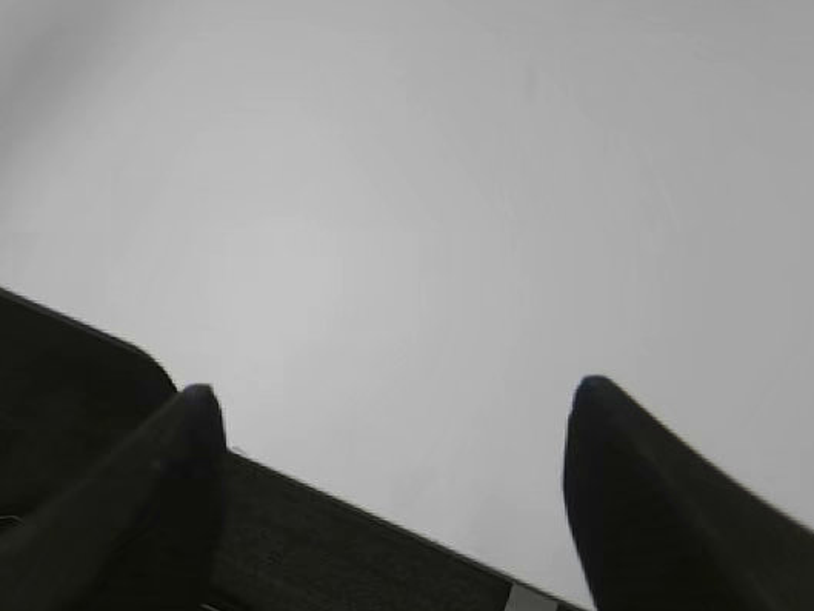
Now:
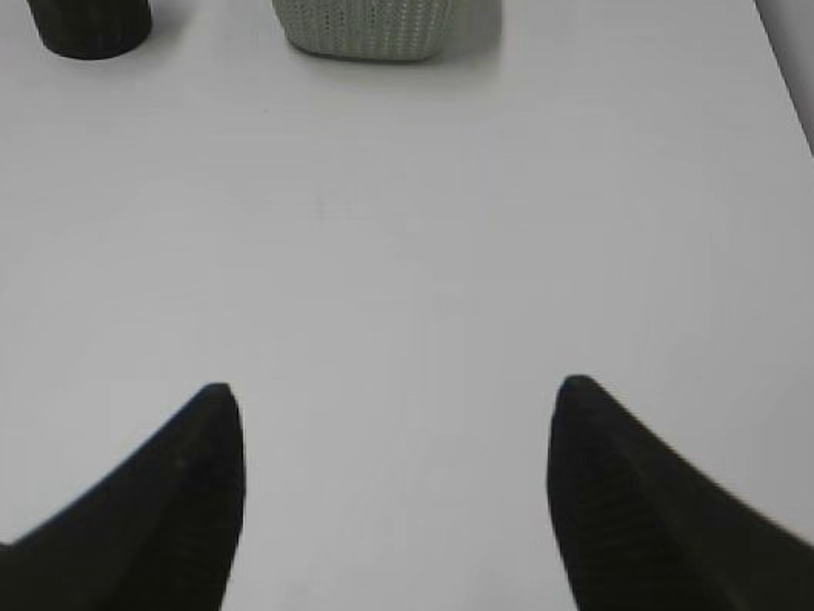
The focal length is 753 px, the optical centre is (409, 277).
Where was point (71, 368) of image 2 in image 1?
[243, 195]
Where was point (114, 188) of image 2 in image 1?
[321, 5]
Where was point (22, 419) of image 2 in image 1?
[189, 235]
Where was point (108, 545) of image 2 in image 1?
on the gripper
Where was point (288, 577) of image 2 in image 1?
[407, 472]
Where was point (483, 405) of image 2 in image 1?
[655, 357]
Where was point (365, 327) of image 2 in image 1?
[548, 232]
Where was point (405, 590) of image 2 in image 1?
[520, 524]
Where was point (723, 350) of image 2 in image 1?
out of view
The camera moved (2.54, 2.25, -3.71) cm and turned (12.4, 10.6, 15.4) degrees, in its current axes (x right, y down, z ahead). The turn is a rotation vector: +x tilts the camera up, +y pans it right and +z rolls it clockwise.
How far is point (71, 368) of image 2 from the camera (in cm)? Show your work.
In image 1: (243, 195)
Lens distortion: small
Corrected for the turn = (243, 195) rotated by (-12.4, -10.6, -15.4) degrees = (94, 427)
Parallax in y = 427 - 368 = 59 px
Pixels from centre = 427 - 277 = 150 px
Depth = (focal length · move down - pixels from centre · move ahead) / parallax = (753 · 2.25 - 150 · (-3.71)) / 59 = (1694.25 - (-556.5)) / 59 = 2250.75 / 59 = 38.1 cm
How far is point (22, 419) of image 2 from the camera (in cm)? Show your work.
In image 1: (189, 235)
Lens distortion: small
Corrected for the turn = (189, 235) rotated by (-12.4, -10.6, -15.4) degrees = (41, 487)
Parallax in y = 487 - 419 = 68 px
Pixels from centre = 487 - 277 = 210 px
Depth = (focal length · move down - pixels from centre · move ahead) / parallax = (753 · 2.25 - 210 · (-3.71)) / 68 = (1694.25 - (-779.1)) / 68 = 2473.35 / 68 = 36.4 cm
